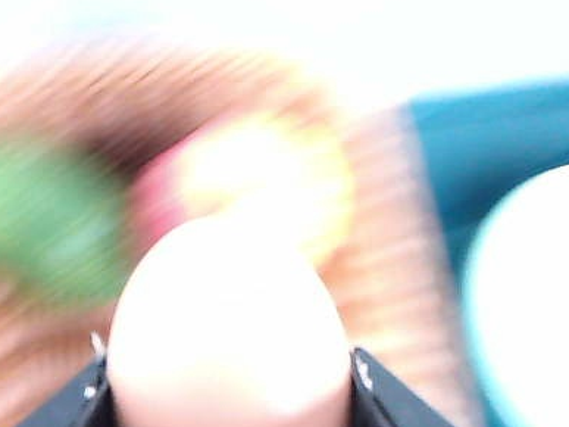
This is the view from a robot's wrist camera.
Camera distance of the point at <24, 27>? Use a full sentence. The point at <24, 27> is at a depth of 0.329 metres.
Depth of the point at <59, 53> from the viewer? Use a full sentence. From the viewpoint of this photo, the point at <59, 53> is 0.261 metres away.
What's the z-distance of the point at <188, 339> from the camera? Use a full sentence. The estimated depth of the point at <188, 339> from the camera is 0.102 metres.
